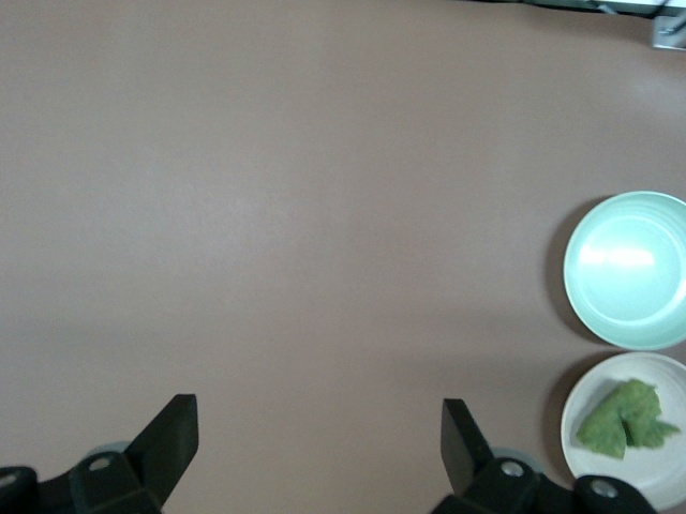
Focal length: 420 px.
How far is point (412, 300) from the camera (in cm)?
53.9
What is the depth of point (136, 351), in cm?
54.2
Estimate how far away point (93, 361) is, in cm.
54.3
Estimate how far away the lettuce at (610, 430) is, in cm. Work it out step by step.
Actual size: about 11.1 cm
Edge pixels: (583, 446), (660, 404)
Size in the image = sqrt((660 - 583)^2 + (446 - 404)^2) = 88 px
Distance from the camera = focal length * actual size / size in the image = 420 * 11.1 / 88 = 53.0 cm
